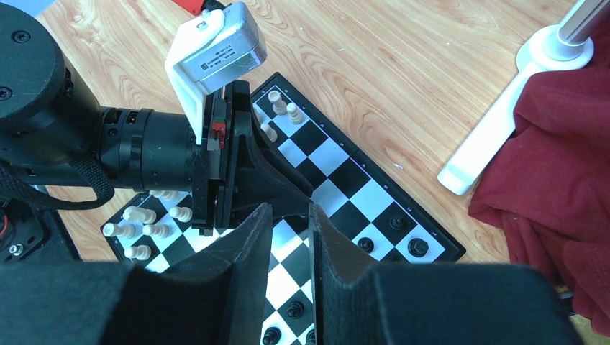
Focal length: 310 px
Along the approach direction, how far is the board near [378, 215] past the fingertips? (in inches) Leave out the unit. 3.3
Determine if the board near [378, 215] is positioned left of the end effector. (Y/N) N
